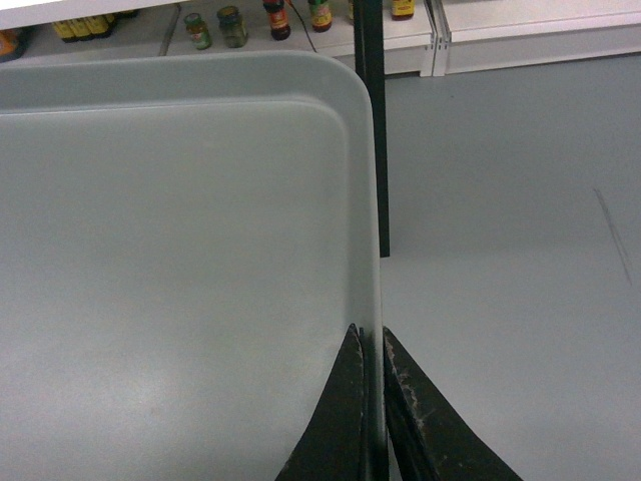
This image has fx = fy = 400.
Tell me the distance between the camera and the spot at (335,216). [mm] Roughly is fine. Tell me briefly.
Answer:
Approximately 128 millimeters.
dist the spot at (200,111) to the tray located at (180,251)? [mm] Roughly is fine. Tell me briefly.
Answer:
Looks like 62 millimeters.
is the spot at (141,218) behind the spot at (303,449) depth-wise
Write 1 for yes and 0 for no.
Answer:
1
Can you tell how far the spot at (200,111) is from the camera? [mm] Roughly is fine. Tell me briefly.
Answer:
I'd say 156 millimeters.
Length of the straight line joining the spot at (303,449) and the spot at (141,218)? [mm] Roughly is fine. Tell me briefly.
Answer:
About 101 millimeters apart.
The tray located at (180,251) or the spot at (110,120): which one is farther away from the camera? Tell me briefly.
Answer:
The spot at (110,120), I'd say.
Give me the difference in range between the spot at (221,21) and the spot at (123,61), the first being farther. [mm] Roughly is fine. Tell me briefly.
Answer:
I'd say 1113 millimeters.
